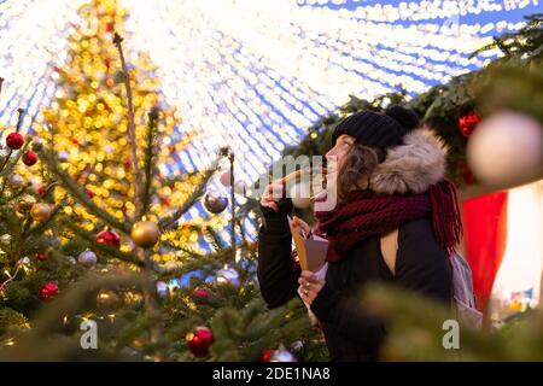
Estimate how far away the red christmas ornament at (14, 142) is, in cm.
260.2
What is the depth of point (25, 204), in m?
2.566
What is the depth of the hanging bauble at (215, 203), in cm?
215.4
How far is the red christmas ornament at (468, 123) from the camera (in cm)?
464.5
